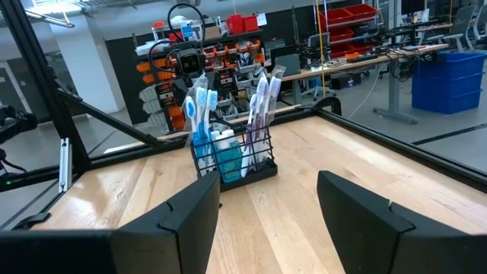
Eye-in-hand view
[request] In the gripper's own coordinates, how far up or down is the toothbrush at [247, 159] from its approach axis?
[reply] down 147 millimeters
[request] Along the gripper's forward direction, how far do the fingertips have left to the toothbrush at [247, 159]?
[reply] 327 millimeters
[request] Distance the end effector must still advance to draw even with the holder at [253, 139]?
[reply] 337 millimeters
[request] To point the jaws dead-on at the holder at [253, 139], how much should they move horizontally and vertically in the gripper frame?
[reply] right 4 millimeters / down 110 millimeters
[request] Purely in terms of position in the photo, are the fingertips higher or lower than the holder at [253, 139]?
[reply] lower
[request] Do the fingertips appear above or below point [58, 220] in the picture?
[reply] above
